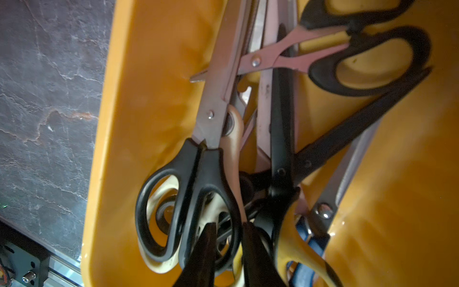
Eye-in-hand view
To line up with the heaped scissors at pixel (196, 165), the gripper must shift left.
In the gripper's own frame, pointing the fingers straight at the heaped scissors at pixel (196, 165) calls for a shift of 18 millimeters to the left and 34 millimeters up.
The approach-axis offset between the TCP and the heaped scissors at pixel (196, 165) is 16 millimeters.
